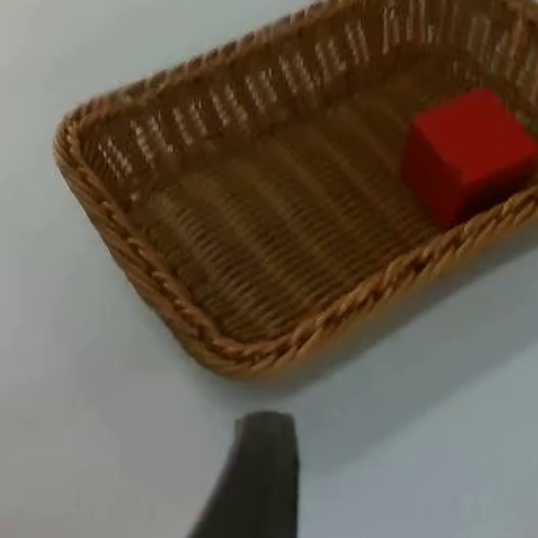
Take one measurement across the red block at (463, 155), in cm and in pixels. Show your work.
Physical span ≈ 6.8 cm
Endpoints: (408, 186), (519, 124)
Span in the image = sqrt((519 - 408)^2 + (186 - 124)^2) = 127 px
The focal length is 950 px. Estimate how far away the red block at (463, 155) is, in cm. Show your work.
Depth = focal length * physical span / span in the image = 950 * 6.8 / 127 = 50.9 cm
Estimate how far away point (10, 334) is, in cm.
50.1
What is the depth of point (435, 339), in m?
0.49
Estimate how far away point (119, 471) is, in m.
0.45
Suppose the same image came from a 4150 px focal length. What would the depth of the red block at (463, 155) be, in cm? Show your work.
Depth = focal length * physical span / span in the image = 4150 * 6.8 / 127 = 222.2 cm
